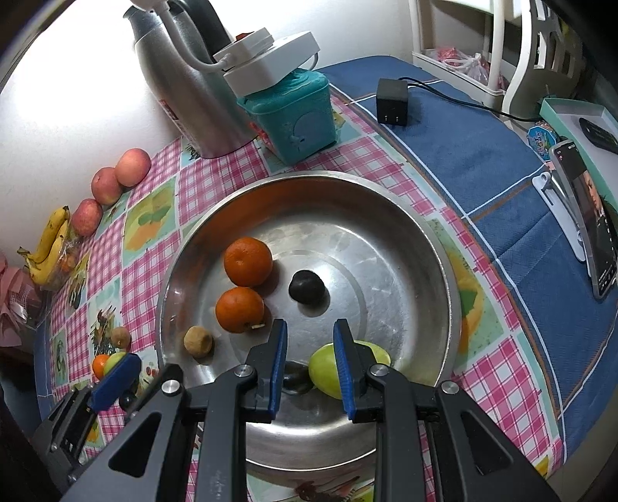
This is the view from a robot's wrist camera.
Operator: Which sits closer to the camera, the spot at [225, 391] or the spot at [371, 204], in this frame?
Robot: spot at [225, 391]
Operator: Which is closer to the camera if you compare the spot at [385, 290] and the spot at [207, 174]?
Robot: spot at [385, 290]
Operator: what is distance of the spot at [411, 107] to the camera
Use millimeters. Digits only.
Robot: 244
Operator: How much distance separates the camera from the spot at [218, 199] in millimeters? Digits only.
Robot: 253
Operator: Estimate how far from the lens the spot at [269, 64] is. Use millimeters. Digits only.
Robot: 142
